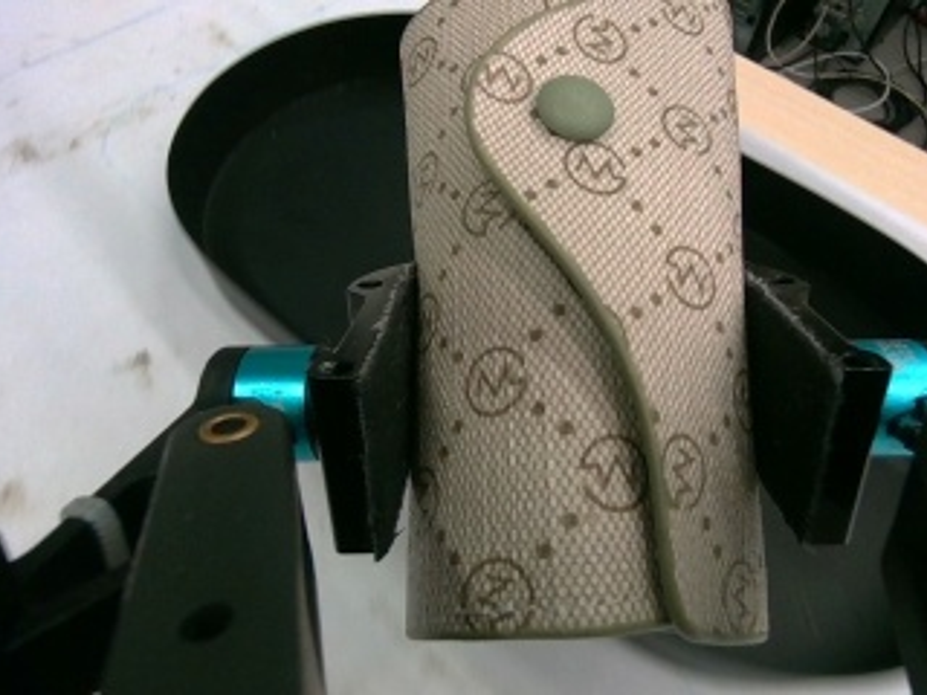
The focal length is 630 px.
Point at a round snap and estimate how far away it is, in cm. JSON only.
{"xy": [575, 105], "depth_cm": 9.0}
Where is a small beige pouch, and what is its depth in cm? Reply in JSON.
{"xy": [580, 319], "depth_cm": 8.8}
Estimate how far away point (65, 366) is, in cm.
19.7
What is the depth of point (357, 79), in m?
0.269
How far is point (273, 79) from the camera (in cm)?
25.0
